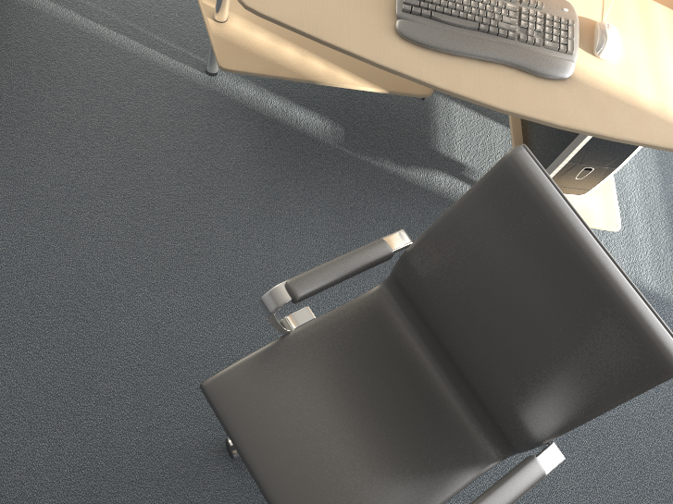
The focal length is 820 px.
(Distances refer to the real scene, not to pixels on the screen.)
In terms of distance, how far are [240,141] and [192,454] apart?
0.99m

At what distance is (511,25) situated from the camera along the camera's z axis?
6.70 feet

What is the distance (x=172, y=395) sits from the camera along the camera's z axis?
7.37 ft

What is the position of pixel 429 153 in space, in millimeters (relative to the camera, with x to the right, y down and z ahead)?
(309, -329, 2756)

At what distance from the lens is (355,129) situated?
2.73 metres

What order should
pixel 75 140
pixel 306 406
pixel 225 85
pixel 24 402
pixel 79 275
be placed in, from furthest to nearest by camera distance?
pixel 225 85 > pixel 75 140 > pixel 79 275 > pixel 24 402 > pixel 306 406

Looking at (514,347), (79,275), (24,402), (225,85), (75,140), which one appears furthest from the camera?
(225,85)

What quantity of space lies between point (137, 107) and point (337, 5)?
0.88 m

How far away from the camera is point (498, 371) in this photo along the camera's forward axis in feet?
5.54

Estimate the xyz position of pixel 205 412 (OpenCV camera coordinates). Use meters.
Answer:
(-0.36, 0.44, 2.25)

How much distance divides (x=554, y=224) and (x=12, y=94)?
5.81 ft

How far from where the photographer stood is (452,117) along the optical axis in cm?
284

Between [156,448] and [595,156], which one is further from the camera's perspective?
[595,156]

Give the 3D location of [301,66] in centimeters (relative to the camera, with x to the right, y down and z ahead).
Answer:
(-11, -56, 244)

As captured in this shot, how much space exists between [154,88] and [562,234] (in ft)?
5.18

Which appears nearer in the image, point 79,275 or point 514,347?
point 514,347

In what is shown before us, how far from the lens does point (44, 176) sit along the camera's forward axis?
2411 mm

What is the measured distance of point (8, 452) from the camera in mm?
2092

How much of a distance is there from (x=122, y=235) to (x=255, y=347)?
51 cm

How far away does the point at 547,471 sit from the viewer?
1652mm

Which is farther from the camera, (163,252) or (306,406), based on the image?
(163,252)

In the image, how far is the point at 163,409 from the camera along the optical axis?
7.31 ft

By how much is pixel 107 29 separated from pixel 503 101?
140cm
